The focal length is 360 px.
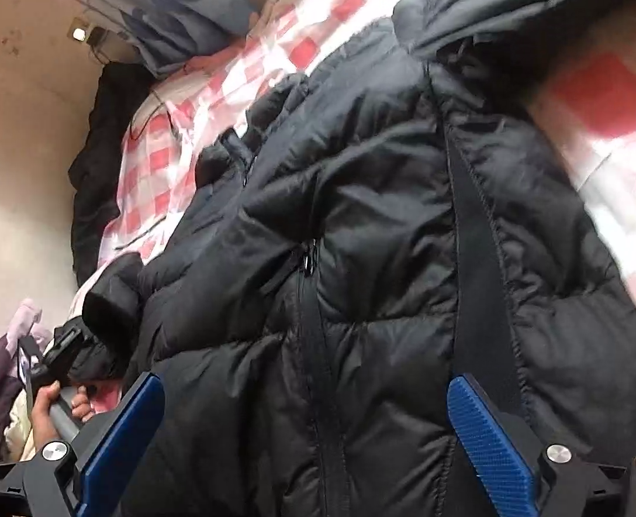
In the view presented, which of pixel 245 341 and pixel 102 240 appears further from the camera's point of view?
pixel 102 240

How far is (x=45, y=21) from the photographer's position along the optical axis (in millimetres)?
793

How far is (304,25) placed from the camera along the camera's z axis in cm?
59.3

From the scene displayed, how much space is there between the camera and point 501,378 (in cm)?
12.8

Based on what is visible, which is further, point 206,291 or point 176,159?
point 176,159

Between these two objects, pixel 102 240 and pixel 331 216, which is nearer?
pixel 331 216

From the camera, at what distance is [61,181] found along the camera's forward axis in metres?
1.025

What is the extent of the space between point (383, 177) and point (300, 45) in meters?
0.535

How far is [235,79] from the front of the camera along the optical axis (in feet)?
2.452

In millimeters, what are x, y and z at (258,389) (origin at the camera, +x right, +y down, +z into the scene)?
(-34, 75, 198)

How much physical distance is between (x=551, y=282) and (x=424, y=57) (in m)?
0.165

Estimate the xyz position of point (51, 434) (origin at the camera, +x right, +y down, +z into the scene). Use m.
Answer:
(-0.378, 0.247, 0.364)

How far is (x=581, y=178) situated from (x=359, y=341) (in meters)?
0.151

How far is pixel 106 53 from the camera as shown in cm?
94.1

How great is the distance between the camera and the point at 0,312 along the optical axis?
28.95 inches

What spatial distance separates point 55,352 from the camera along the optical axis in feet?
1.421

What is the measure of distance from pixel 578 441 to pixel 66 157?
1478 mm

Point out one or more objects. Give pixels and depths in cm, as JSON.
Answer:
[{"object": "black jacket", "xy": [364, 258], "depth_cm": 19.1}]
